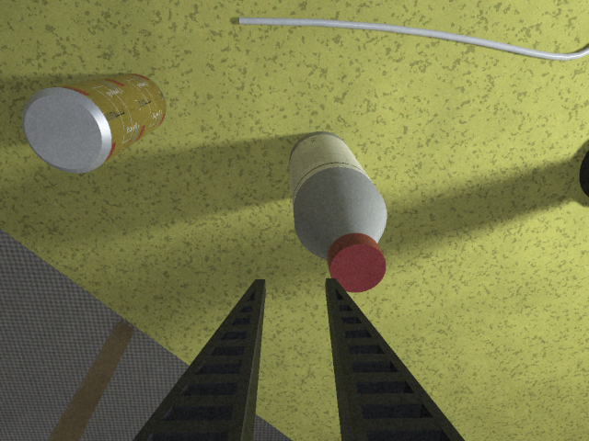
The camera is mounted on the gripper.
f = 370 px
pixel <380, 116> depth estimate: 36.2 cm.
lens-to-can at <91, 119> distance: 22.5 cm.
lens-to-bottle at <338, 210> distance: 22.1 cm.
pixel <491, 338> vs pixel <487, 430> closest: Pixel <491, 338>.
greater camera distance (pixel <343, 241>, pixel <137, 161>): Pixel <137, 161>.
camera-to-pixel <490, 263> distance: 43.9 cm.
pixel <307, 333> camera range: 47.4 cm.
